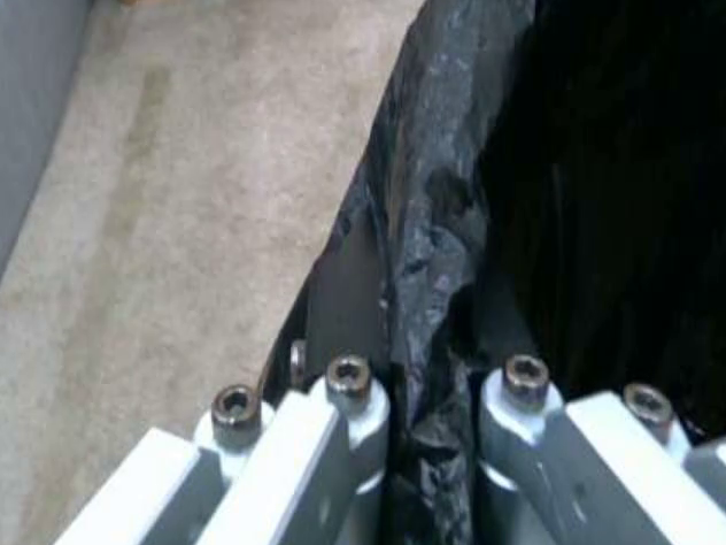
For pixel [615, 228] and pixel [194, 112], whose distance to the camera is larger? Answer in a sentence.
Of pixel [615, 228] and pixel [194, 112], the more remote from the camera is pixel [194, 112].
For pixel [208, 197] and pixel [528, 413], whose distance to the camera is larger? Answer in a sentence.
Of pixel [208, 197] and pixel [528, 413], the more remote from the camera is pixel [208, 197].
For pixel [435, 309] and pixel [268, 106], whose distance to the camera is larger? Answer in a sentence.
Of pixel [435, 309] and pixel [268, 106], the more remote from the camera is pixel [268, 106].
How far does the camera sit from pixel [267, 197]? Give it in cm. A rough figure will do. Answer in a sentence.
The distance from the camera to pixel [267, 197] is 67cm.
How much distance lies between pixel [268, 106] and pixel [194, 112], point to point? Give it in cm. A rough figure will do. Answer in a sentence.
The Euclidean distance from pixel [268, 106] to pixel [194, 112] measures 11cm.
